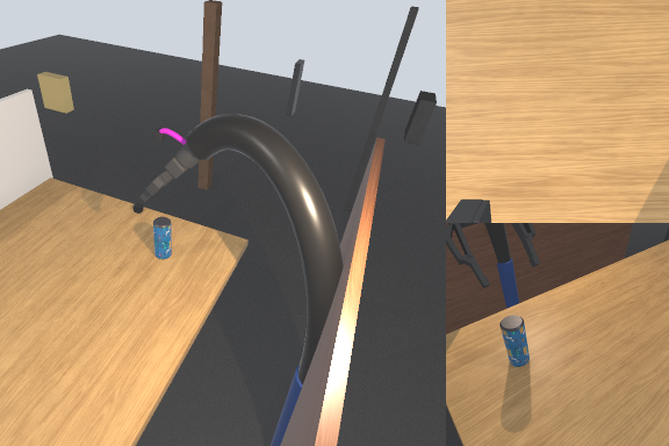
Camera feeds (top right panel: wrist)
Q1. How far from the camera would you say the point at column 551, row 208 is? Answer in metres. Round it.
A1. Roughly 0.40 metres from the viewpoint.

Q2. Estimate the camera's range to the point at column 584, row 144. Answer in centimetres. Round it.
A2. It's 42 centimetres away.

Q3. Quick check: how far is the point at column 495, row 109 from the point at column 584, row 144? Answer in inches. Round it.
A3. That's roughly 4 inches.

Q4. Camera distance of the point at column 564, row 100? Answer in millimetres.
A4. Depth: 446 millimetres.

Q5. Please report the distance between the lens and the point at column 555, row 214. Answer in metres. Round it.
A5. Around 0.40 metres.

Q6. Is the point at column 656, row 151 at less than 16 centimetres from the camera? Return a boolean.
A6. false

